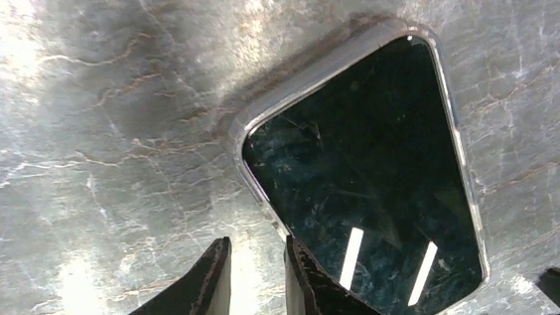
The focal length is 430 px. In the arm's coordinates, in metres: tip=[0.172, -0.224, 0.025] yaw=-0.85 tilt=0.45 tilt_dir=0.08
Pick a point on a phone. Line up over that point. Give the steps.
Phone: pixel (353, 169)
Going straight down, the gripper lands at: (245, 221)
Error right in the picture ≈ 0.037 m
Error up in the picture ≈ 0.023 m
Picture right, in the arm's axes = (cos(yaw), sin(yaw)) = (cos(-0.85), sin(-0.85)) = (0.660, -0.751)
Picture up, in the arm's axes = (-sin(yaw), cos(yaw)) = (0.751, 0.660)
Move = error right * picture right + error up * picture up = 0.037 * (0.660, -0.751) + 0.023 * (0.751, 0.660) = (0.042, -0.013) m
New position = tip + move = (0.172, -0.224) + (0.042, -0.013) = (0.214, -0.237) m
Distance to move = sqrt(0.042^2 + (-0.013)^2) = 0.044 m
Lined up already (within 0.02 m)? 0.044 >= 0.02, so no
